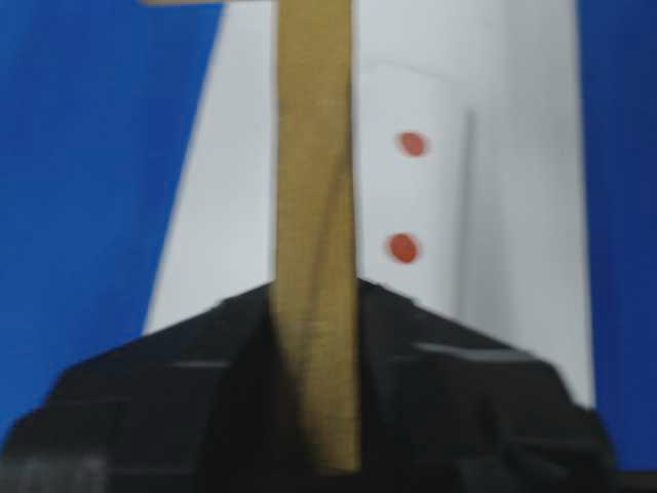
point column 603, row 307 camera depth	14.7 inches
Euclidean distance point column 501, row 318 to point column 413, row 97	5.3 inches
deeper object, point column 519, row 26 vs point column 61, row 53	point column 519, row 26
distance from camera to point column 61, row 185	13.1 inches
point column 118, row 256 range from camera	12.8 inches
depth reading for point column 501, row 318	14.0 inches
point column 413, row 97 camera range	15.0 inches
